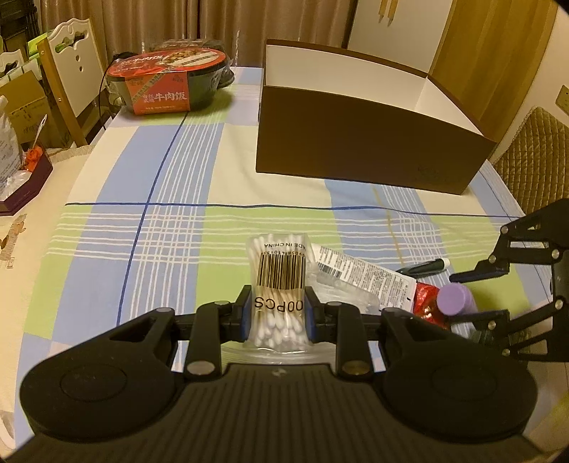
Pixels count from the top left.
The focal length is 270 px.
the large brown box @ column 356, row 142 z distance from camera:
11.3 inches
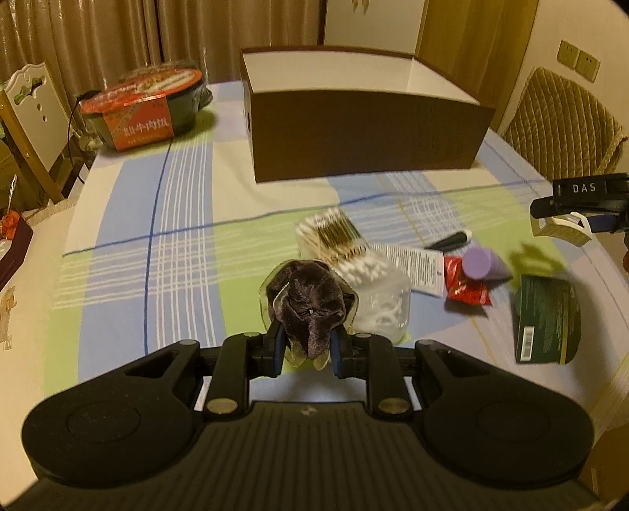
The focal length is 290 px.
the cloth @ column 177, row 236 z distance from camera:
11.1 inches
